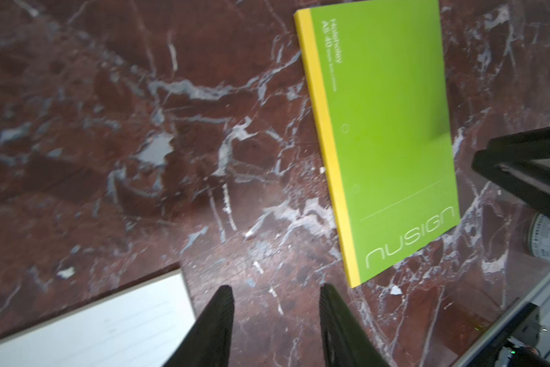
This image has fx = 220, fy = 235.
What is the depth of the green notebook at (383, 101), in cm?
18.4
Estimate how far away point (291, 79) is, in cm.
15.8
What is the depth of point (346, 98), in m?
0.171
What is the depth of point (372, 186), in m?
0.188
